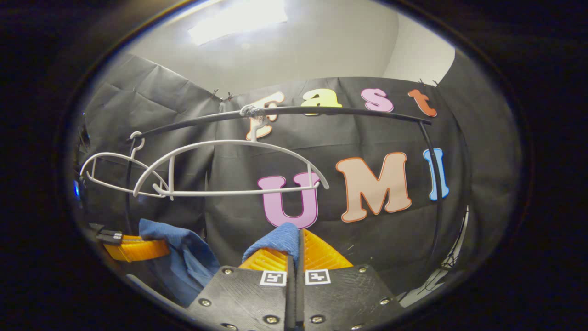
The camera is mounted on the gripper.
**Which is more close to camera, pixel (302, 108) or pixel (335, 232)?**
pixel (302, 108)

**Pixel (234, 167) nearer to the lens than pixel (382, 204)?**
No.

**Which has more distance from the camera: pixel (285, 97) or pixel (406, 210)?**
pixel (285, 97)

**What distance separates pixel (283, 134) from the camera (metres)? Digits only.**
0.754

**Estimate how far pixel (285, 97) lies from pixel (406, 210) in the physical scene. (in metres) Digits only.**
0.994

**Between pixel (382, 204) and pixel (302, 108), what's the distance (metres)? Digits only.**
0.550

